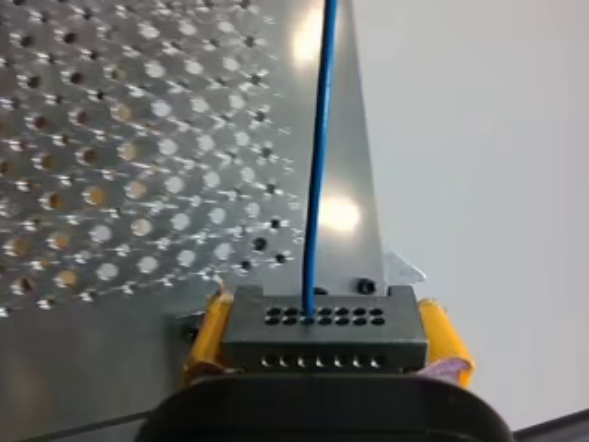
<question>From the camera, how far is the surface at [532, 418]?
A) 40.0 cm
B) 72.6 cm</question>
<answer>A) 40.0 cm</answer>
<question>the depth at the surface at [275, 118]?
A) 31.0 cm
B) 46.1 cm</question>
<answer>A) 31.0 cm</answer>
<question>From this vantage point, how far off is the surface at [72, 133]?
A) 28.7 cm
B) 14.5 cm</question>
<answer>A) 28.7 cm</answer>
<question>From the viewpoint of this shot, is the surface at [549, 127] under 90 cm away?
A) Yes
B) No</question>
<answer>A) Yes</answer>
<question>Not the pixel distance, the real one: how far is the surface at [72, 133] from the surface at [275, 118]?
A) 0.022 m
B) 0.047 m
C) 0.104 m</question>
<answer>C) 0.104 m</answer>
